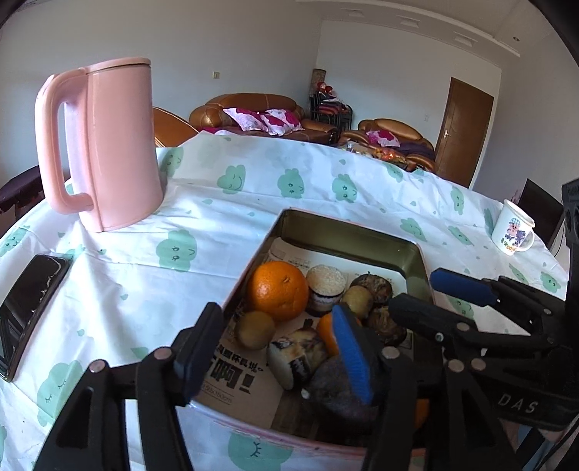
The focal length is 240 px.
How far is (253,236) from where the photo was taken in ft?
0.854

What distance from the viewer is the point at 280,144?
406mm

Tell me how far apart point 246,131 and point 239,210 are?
7.030ft

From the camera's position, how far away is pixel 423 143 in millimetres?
3193

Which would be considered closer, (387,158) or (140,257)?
(140,257)

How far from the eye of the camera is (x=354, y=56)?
11.085 feet

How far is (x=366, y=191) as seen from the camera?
0.400 m

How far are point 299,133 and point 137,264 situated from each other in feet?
9.746

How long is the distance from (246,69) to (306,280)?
10.992ft

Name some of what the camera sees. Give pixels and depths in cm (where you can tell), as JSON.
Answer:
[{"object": "pastry", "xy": [294, 354], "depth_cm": 12.4}, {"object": "brown round fruit", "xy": [256, 329], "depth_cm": 14.4}, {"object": "open tin", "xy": [344, 230], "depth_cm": 24.0}, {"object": "small jar", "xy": [325, 288], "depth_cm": 17.6}, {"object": "pink kettle", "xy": [117, 146], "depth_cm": 20.5}, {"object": "black phone", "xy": [25, 312]}]

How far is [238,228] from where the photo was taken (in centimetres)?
26.4

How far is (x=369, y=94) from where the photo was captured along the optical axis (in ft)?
11.854

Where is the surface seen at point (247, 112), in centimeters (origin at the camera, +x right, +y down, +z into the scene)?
(-44.3, -134.9, 229.0)

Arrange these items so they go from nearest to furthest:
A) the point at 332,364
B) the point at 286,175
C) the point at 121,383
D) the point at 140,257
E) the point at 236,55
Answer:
the point at 121,383, the point at 332,364, the point at 140,257, the point at 286,175, the point at 236,55

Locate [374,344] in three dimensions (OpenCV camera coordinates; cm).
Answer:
(3.4, 4.2, 8.1)

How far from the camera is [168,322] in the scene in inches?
6.13

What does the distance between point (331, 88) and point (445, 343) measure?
4629 mm

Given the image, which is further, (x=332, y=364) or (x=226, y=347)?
(x=226, y=347)
